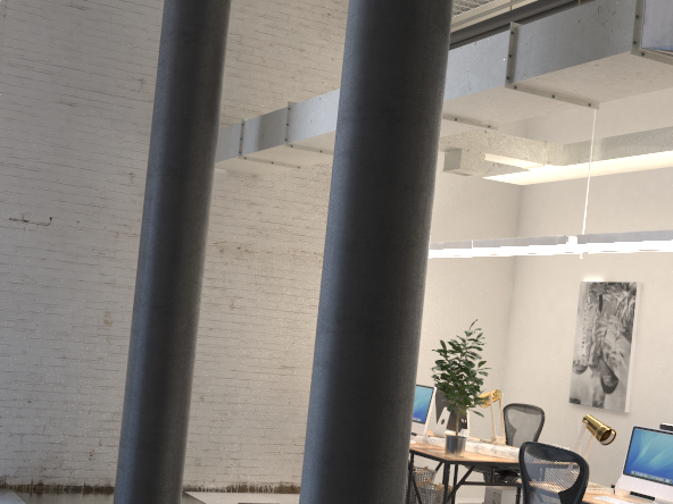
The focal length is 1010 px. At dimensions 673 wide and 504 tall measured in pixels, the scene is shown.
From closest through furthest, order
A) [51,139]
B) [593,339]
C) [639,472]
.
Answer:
[639,472], [51,139], [593,339]

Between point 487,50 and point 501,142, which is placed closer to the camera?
point 487,50

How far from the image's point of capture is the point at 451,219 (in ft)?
34.7

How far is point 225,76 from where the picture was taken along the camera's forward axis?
939 centimetres

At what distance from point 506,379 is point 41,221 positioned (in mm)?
5170

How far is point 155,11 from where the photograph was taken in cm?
907

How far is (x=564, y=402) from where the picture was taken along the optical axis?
1002 centimetres

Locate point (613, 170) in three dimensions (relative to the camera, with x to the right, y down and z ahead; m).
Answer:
(2.18, -0.63, 8.20)

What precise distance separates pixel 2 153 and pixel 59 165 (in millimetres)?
489

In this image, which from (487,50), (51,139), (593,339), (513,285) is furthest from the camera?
(513,285)

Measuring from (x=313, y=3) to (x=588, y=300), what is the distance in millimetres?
3882

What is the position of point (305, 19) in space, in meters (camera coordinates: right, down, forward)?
(-0.31, -2.22, 9.80)

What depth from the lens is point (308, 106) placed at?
748 centimetres

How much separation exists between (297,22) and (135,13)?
161 centimetres

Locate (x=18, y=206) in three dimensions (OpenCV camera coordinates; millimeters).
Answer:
(-2700, -395, 8437)

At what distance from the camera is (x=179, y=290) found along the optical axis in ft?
25.0

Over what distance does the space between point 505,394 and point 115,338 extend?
4.31 meters

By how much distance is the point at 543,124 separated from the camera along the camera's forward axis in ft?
35.6

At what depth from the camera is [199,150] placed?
304 inches

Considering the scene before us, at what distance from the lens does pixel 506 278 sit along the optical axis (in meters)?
10.9

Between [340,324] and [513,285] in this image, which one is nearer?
[340,324]

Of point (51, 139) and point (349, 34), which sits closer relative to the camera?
point (349, 34)

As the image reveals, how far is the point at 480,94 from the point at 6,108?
450cm
